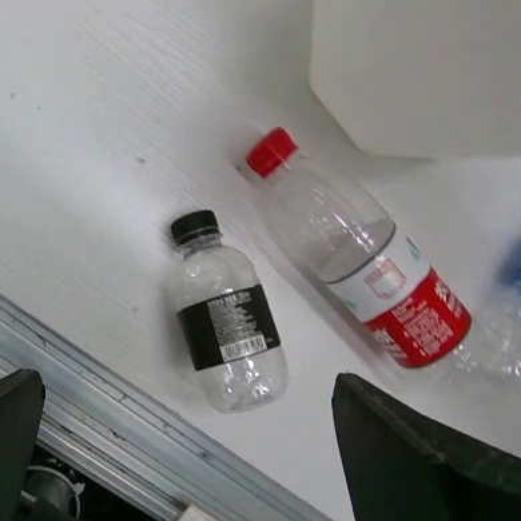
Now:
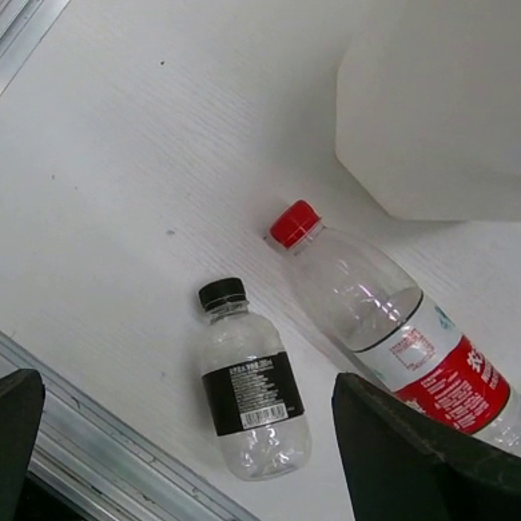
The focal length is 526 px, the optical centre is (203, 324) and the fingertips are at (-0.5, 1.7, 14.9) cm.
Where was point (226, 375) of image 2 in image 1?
[203, 309]
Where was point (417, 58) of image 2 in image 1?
out of view
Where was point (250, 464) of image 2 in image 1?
[230, 396]
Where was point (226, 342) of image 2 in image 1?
[200, 277]
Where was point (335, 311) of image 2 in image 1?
[310, 242]
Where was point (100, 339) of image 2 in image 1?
[68, 274]
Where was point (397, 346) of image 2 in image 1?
[371, 276]
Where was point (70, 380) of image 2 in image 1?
[36, 316]
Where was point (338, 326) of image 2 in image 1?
[312, 257]
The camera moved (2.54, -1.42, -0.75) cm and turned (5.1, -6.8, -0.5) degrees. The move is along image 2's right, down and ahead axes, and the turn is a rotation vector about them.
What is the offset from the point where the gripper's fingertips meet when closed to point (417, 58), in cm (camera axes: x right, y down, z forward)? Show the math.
Same point in image 1: out of view, so can't triangulate
Estimated depth ≈ 22.4 cm
Right of the camera ≈ 9.2 cm
Down from the camera ≈ -11.5 cm
Offset = (right, down, depth) - fingertips = (9.2, -11.5, 22.4) - (-0.5, 1.7, 14.9) = (9.7, -13.2, 7.5) cm
Between the fingers? no
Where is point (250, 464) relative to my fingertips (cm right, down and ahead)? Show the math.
Same point in image 1: (230, 396)
Lens distortion: small
Without the rotation = (230, 396) rotated by (-5.1, 6.8, 0.5) degrees = (293, 446)
Shift in x = 293 - 250 = 43 px
Pixels from centre = 293 - 203 = 90 px
Depth = (focal length · move right - pixels from centre · move ahead) / shift = (526 · 2.54 - 90 · (-0.75)) / 43 = (1336.04 - (-67.5)) / 43 = 1403.54 / 43 = 32.6 cm
Right of the camera = (x - centre x) · depth / focal length = (250 - 203) · 32.6 / 526 = 2.9 cm
Down from the camera = (y - centre y) · depth / focal length = (464 - 324) · 32.6 / 526 = 8.7 cm
Offset = (right, down, depth) - fingertips = (2.9, 8.7, 32.6) - (-0.5, 1.7, 14.9) = (3.4, 7.0, 17.7) cm
Between the fingers? no
